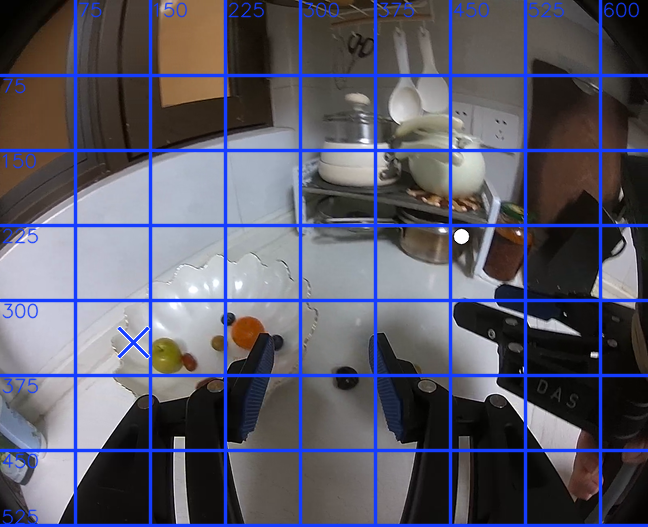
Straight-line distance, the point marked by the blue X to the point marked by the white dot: 23in.
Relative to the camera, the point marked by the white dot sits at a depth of 17in.
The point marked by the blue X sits 11in from the camera.
